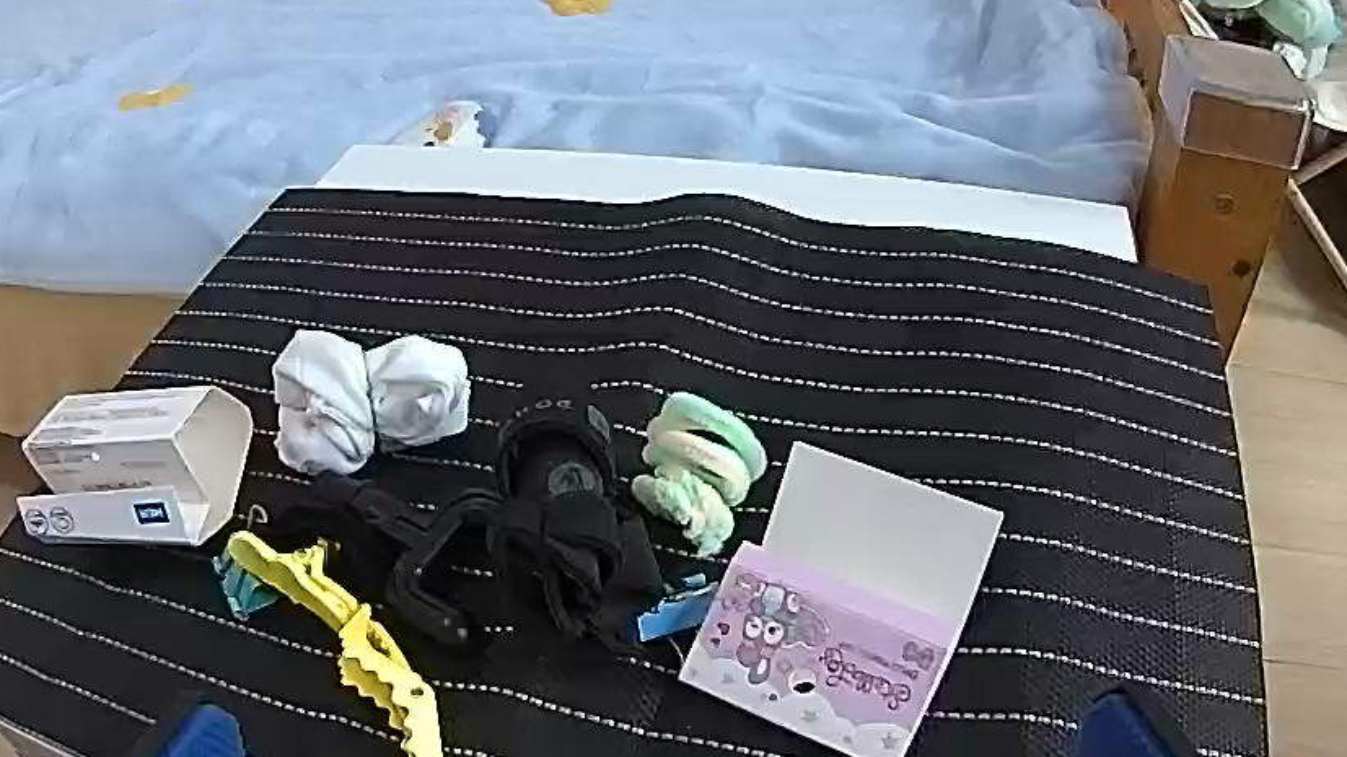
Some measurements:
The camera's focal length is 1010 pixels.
> If you sort the purple card pack at (842, 621) and the yellow clip at (370, 653) by negative x ascending, which is at index 0, the purple card pack at (842, 621) or the yellow clip at (370, 653)?
[A] the purple card pack
[B] the yellow clip
A
> Dragging the mouse pointer from the yellow clip at (370, 653) to the purple card pack at (842, 621) in this image, which way would it move, left or right?
[A] left
[B] right
B
